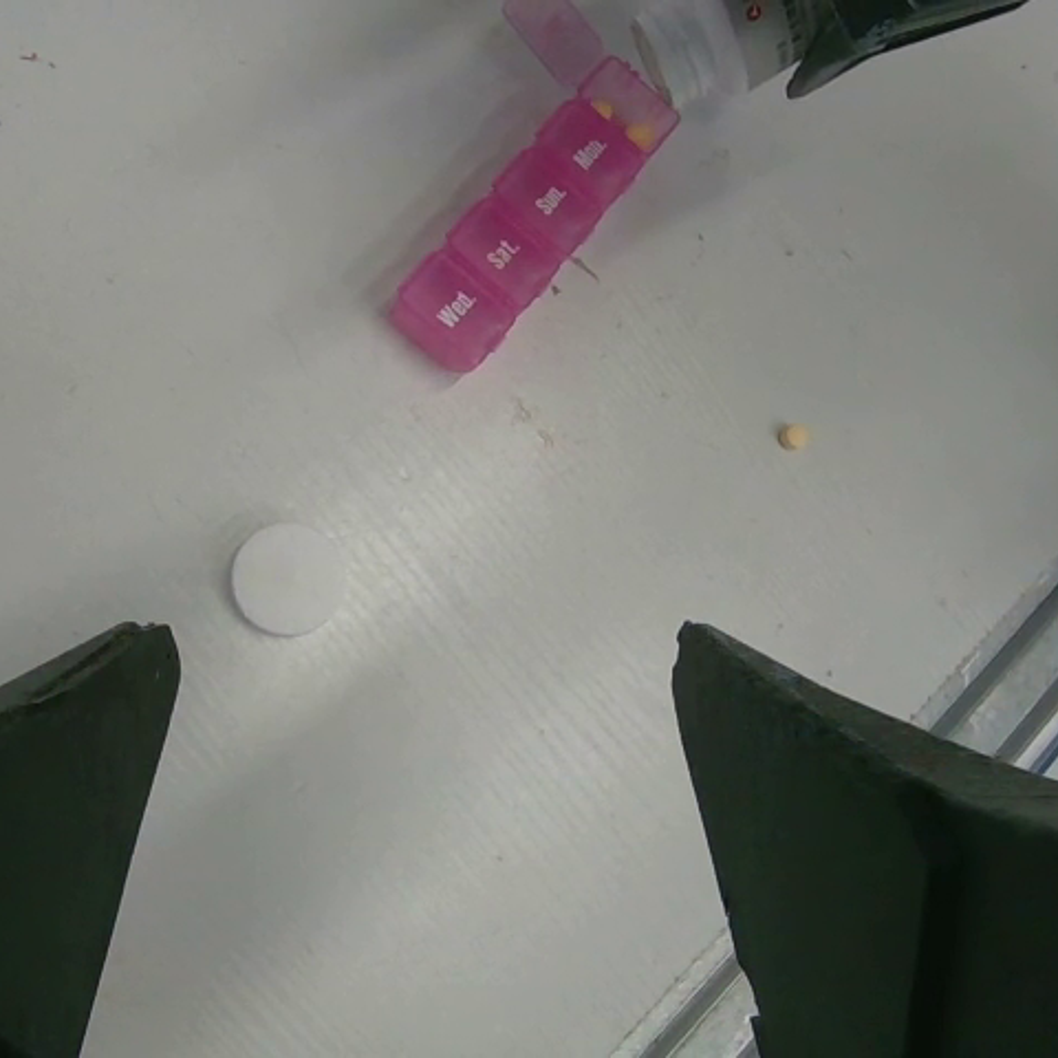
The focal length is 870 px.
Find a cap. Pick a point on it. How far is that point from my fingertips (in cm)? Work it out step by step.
Where the fingertips would meet: at (417, 642), depth ≈ 14.9 cm
Cap: at (287, 578), depth ≈ 30.1 cm
Forward = object depth - fingertip depth = 30.1 - 14.9 = 15.2 cm
Right of the fingertips ≈ -4.5 cm
Down from the fingertips ≈ -0.4 cm
Total distance = sqrt(forward^2 + right^2 + down^2) = sqrt(15.2^2 + (-4.5)^2 + (-0.4)^2) = 15.9 cm
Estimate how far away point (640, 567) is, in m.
0.335
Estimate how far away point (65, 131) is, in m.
0.303
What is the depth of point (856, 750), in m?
0.089
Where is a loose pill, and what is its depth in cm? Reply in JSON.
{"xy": [792, 437], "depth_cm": 35.6}
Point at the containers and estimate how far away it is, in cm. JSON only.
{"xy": [516, 245], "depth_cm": 31.5}
